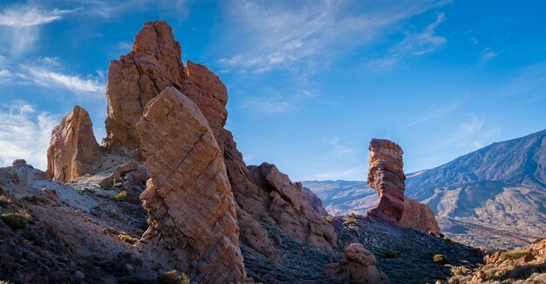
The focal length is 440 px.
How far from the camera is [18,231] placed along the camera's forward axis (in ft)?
58.4

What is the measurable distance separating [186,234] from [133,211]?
523 inches

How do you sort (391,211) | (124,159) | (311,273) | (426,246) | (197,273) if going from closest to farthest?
(197,273)
(311,273)
(124,159)
(426,246)
(391,211)

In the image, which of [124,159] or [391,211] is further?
[391,211]

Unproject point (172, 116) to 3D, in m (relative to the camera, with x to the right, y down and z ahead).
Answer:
(-5.23, -1.34, 23.02)

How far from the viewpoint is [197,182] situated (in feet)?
77.3

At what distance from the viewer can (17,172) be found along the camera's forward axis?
3447 centimetres

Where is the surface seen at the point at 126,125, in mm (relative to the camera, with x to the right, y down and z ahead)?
(-15937, -1844, 48031)

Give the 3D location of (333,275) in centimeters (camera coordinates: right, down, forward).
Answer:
(478, 1056, 3494)

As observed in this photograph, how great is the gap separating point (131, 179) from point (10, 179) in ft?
46.2

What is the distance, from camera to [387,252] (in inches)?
1945

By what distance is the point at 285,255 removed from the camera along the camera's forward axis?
39.3 metres

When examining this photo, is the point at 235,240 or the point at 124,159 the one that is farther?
the point at 124,159

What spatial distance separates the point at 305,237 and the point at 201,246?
86.1 feet

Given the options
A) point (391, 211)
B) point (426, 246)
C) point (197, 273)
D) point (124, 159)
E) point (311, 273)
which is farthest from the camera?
point (391, 211)

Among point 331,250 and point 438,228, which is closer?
point 331,250

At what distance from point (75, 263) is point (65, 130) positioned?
35.2 m

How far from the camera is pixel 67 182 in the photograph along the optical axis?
4434 cm

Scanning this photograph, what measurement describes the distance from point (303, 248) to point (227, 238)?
22536 mm

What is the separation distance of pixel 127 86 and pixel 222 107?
1062 cm

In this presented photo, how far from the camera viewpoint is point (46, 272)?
15.5 metres

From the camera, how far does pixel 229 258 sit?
2208cm

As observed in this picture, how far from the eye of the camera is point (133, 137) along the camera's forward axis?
48031mm
